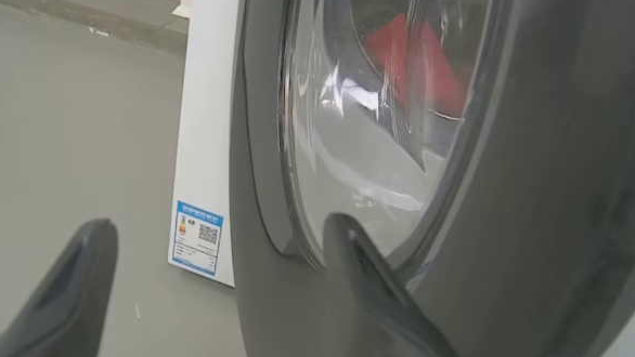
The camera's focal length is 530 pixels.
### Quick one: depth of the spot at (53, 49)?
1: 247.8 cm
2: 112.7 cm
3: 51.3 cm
2

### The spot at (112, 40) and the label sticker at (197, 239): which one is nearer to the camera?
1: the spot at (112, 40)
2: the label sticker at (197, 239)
2

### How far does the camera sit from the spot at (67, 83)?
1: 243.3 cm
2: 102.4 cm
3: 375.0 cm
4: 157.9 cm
2

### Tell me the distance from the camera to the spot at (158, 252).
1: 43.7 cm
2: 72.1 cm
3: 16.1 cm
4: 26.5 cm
2

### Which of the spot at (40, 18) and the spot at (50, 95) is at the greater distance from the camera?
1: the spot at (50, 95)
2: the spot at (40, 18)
2

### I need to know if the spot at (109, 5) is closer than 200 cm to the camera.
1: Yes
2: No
1

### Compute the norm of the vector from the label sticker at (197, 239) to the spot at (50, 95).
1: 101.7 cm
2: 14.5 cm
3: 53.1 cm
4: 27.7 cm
3

